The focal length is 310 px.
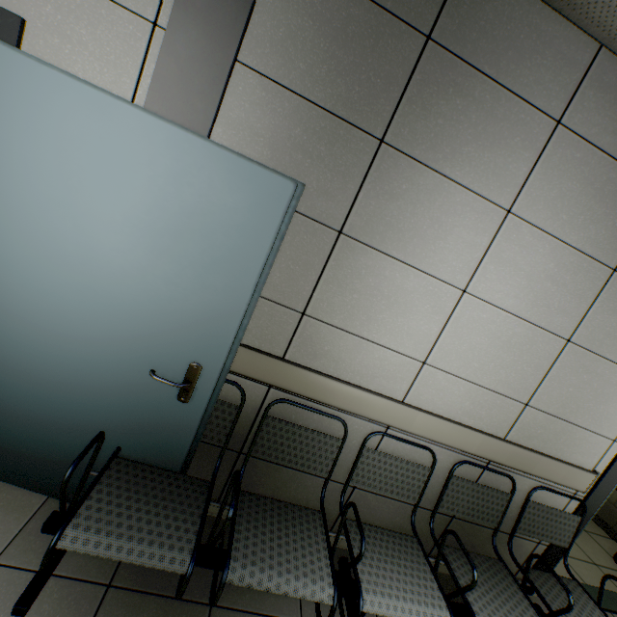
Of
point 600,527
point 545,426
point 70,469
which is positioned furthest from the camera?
point 600,527

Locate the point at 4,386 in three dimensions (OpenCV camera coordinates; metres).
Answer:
(-1.51, 0.39, 1.53)

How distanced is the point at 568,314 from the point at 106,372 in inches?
104

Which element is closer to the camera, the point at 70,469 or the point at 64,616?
the point at 70,469

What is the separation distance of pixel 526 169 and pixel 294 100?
128cm

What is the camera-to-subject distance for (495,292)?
182cm

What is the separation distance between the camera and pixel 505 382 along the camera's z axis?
6.53 feet

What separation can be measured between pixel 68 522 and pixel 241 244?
1.32m

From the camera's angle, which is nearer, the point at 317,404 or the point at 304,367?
the point at 304,367

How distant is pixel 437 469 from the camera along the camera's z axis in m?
2.12

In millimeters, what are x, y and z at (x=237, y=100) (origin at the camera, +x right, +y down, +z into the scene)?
(-331, -971, 1442)

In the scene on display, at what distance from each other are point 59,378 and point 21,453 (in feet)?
1.65

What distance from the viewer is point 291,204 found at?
4.69 ft

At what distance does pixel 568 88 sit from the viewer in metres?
1.57

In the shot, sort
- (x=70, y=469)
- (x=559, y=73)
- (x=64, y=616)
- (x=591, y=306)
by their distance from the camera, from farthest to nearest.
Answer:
(x=591, y=306)
(x=559, y=73)
(x=64, y=616)
(x=70, y=469)

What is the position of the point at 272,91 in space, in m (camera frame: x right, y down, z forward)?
(-0.17, -1.02, 1.45)

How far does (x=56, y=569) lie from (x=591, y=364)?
3.20m

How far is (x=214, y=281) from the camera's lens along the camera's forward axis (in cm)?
144

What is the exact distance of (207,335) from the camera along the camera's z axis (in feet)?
4.91

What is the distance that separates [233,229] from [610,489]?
322cm

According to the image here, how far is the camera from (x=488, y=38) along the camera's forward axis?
1479 millimetres

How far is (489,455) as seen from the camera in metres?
2.07

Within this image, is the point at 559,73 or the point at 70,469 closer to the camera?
the point at 70,469
